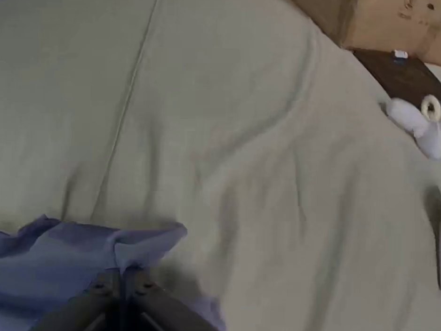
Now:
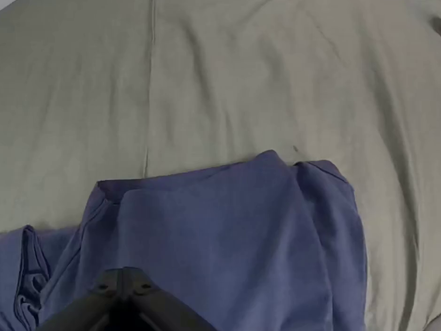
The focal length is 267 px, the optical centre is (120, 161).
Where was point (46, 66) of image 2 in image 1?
[2, 122]
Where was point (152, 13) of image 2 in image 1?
[128, 97]
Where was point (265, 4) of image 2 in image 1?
[253, 133]
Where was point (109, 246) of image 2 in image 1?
out of view
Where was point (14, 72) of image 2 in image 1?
out of view
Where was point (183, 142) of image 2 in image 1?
hidden
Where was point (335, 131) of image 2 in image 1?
out of view
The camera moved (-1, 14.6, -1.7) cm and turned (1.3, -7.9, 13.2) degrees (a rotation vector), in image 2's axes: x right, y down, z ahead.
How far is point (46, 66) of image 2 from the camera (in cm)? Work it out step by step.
Same point in image 1: (2, 122)
Lens distortion: too large to triangulate
Estimated depth ≈ 42.4 cm
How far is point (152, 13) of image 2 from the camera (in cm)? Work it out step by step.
Same point in image 1: (128, 97)
Lens distortion: too large to triangulate
Estimated depth ≈ 37.7 cm
